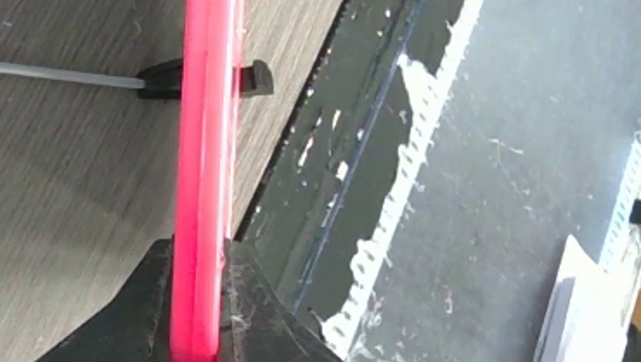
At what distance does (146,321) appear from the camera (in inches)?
3.79

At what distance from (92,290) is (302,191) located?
6.14 inches

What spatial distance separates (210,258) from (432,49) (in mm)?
490

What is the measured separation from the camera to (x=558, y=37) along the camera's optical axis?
71.4cm

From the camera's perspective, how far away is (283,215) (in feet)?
1.485

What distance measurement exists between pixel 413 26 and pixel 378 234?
0.148 meters

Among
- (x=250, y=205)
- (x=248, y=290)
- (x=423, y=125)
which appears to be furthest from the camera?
(x=423, y=125)

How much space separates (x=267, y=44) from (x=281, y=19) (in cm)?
1.9

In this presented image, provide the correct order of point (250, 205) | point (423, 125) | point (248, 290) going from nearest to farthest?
point (248, 290), point (250, 205), point (423, 125)

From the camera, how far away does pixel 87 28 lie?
1.114 ft

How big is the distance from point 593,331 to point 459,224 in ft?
0.823

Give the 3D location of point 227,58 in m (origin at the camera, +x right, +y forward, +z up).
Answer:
(-0.011, 0.087, 0.014)

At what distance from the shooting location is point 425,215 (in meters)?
0.567

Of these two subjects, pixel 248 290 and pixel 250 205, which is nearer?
pixel 248 290

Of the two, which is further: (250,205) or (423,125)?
(423,125)

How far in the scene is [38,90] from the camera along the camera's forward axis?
0.323m

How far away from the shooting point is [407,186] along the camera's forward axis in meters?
0.547

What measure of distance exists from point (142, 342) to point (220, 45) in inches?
1.45

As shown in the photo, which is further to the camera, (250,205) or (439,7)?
(439,7)

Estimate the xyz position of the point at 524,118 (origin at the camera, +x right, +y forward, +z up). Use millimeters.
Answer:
(169, 671, 54)

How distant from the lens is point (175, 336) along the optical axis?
0.089 metres

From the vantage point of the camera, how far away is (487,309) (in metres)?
0.647

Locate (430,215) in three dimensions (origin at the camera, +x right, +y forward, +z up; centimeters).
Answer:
(7.8, 57.2, -2.5)
